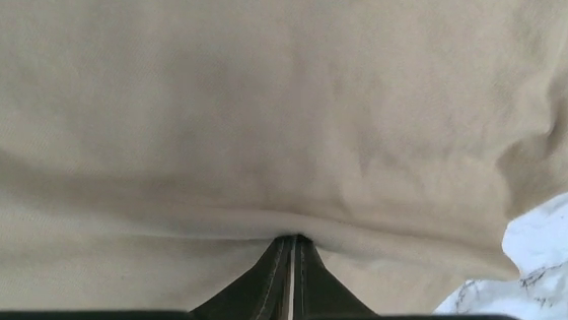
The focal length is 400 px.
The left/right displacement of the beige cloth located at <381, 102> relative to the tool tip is 1.2in right.
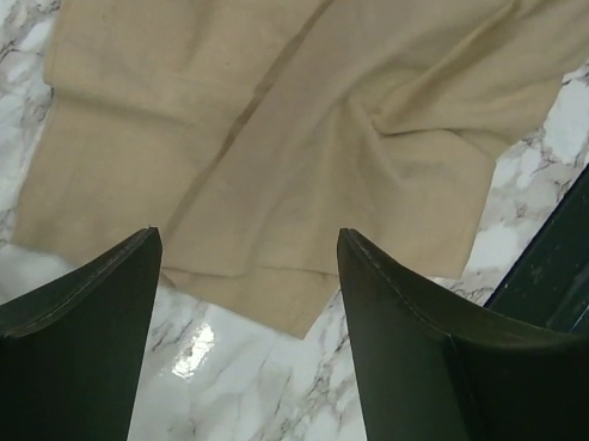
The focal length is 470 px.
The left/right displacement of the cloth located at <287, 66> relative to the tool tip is 0.7in right.
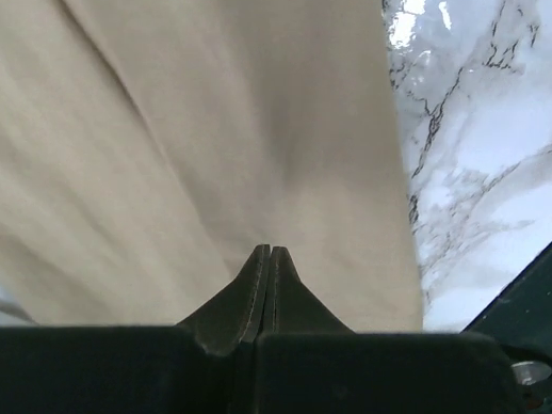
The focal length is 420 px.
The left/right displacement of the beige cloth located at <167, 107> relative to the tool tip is 1.5in left.
